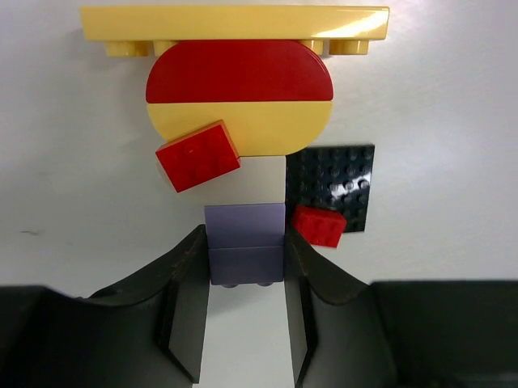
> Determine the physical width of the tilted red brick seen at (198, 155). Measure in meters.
0.016 m.
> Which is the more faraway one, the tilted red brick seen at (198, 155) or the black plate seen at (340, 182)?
The black plate.
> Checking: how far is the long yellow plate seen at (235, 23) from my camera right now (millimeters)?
97 mm.
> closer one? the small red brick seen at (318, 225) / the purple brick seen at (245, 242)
The purple brick.
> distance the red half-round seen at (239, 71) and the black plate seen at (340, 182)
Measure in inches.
3.1 in.
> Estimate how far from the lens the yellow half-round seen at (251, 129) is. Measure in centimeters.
11.0 cm.
